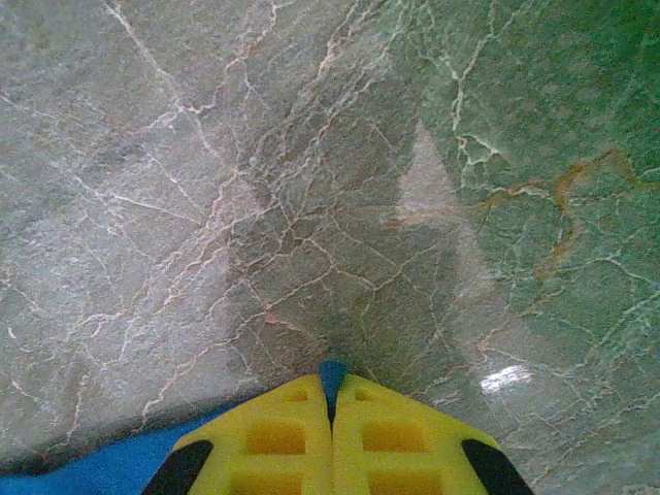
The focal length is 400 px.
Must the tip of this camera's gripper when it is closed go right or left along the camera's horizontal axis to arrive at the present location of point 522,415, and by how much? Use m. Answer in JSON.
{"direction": "right", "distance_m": 0.045}

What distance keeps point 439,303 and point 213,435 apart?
0.053 metres

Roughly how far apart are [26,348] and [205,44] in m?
0.081

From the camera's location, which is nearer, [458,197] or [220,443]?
[220,443]

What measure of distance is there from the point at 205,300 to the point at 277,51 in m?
0.054

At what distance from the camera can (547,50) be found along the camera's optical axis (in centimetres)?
7.5

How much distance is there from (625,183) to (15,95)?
124 mm

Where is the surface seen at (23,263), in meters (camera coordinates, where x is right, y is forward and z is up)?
(-0.069, 0.089, -0.004)

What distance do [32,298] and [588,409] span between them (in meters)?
0.133

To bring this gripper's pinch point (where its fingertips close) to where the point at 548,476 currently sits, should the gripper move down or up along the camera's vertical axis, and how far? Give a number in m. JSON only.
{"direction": "down", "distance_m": 0.024}

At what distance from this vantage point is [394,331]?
92mm

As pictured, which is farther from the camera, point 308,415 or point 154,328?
point 154,328

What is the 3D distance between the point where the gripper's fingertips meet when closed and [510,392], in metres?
0.042

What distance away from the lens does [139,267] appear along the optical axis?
0.291 feet

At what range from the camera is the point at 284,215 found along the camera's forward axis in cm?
8.5

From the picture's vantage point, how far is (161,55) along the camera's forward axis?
0.252ft

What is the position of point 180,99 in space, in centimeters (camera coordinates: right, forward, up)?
(-3.0, 7.9, 2.8)

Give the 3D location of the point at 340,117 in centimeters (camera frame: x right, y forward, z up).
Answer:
(0.1, 7.9, 2.5)

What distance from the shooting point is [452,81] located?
0.077m

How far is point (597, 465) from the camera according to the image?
101 mm

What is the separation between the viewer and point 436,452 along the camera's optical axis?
6.1cm

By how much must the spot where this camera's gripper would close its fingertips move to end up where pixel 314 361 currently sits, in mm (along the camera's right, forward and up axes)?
(-5, 1, 8)

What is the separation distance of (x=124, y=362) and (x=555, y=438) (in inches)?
4.20

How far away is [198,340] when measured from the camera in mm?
93

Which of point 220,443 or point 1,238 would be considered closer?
point 220,443
